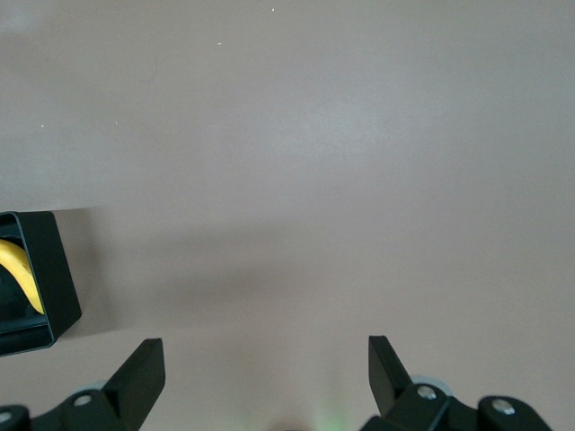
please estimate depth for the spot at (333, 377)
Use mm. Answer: 717 millimetres
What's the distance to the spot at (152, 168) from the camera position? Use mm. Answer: 654 millimetres
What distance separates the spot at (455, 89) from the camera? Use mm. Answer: 637 millimetres
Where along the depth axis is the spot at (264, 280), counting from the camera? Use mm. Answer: 687 millimetres
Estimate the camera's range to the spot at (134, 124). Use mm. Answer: 642 millimetres
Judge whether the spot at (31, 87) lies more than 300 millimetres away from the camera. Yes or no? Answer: yes
